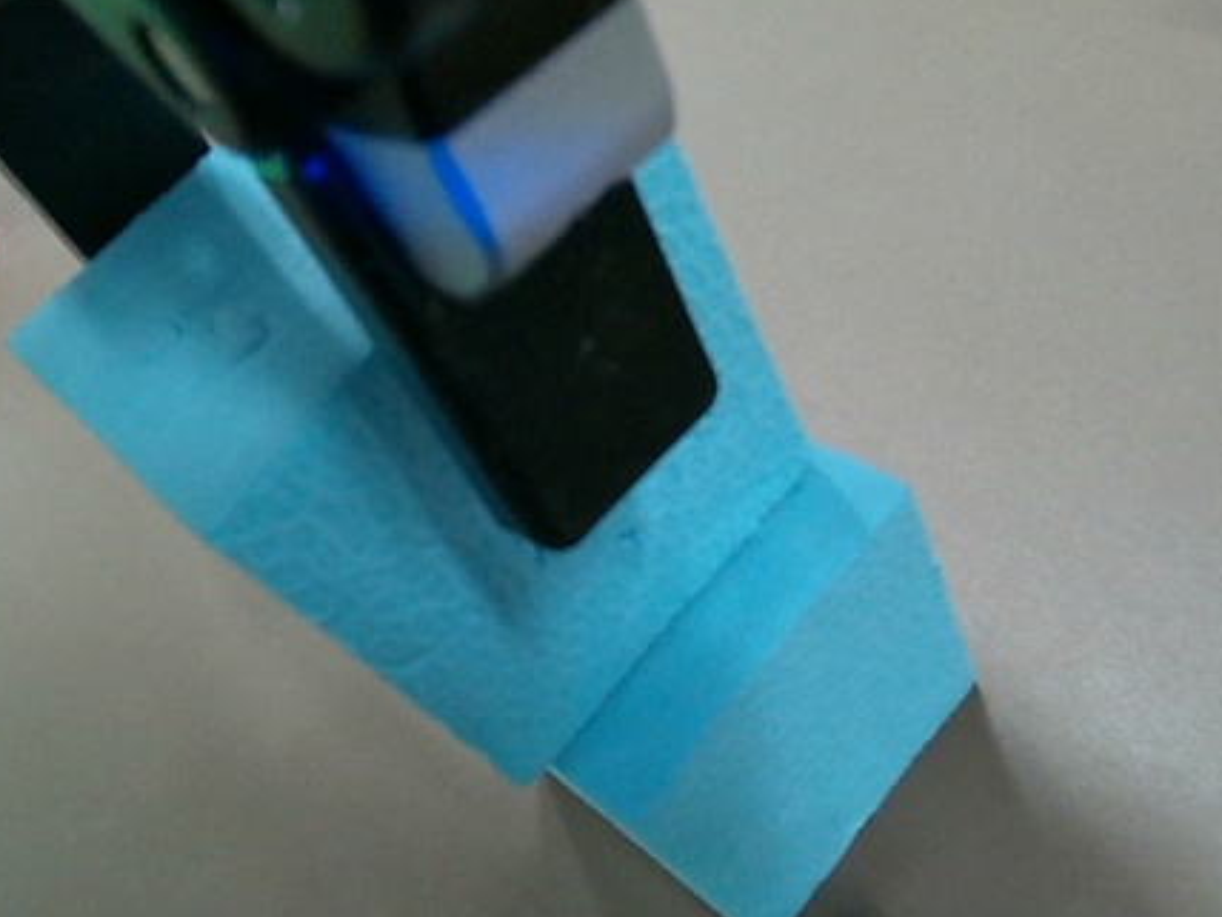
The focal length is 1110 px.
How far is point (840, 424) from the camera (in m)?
0.238
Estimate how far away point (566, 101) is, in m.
0.077
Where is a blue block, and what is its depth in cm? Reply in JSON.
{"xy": [772, 715], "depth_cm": 15.1}
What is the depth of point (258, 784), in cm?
24.1
